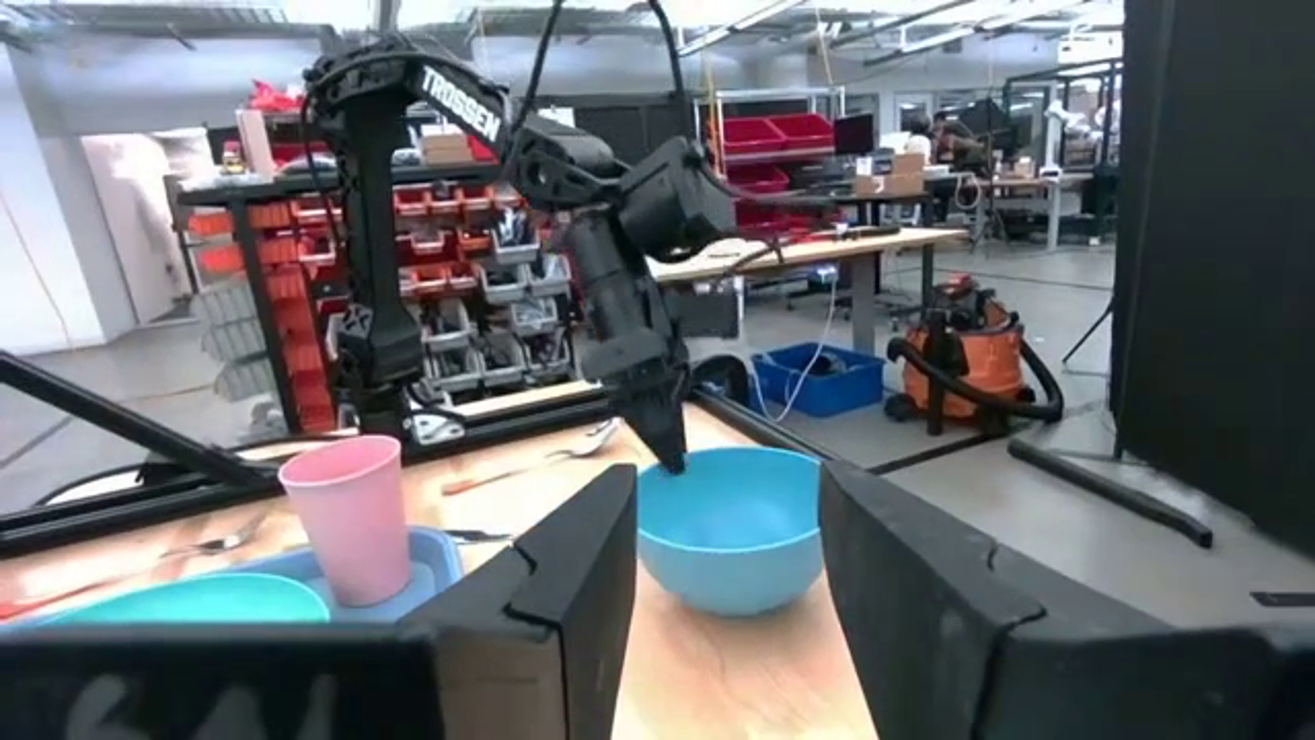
How long is the pink cup at [366, 533], as best you can tell? In centimetres, please. Answer: Somewhere around 11.6 cm.
Tell me the distance from the viewpoint to the metal spoon at [600, 434]. In centimetres, please. Answer: 74.5 cm.
Compute the depth of the pink cup at [366, 533] in camera coordinates. In centimetres, please. Answer: 45.1 cm, roughly.
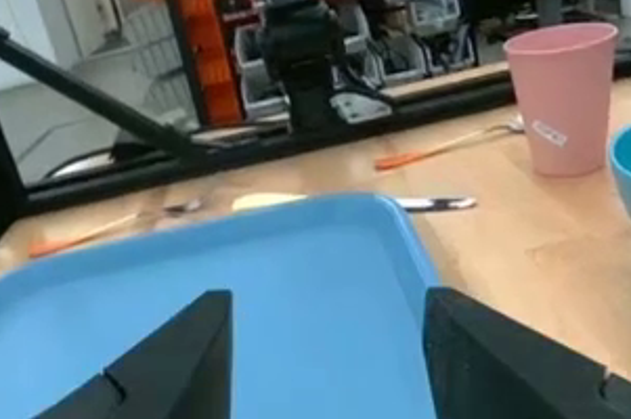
Tell me the distance from the viewpoint to the pink cup at [562, 57]. In centimetres, please. Answer: 49.2 cm.
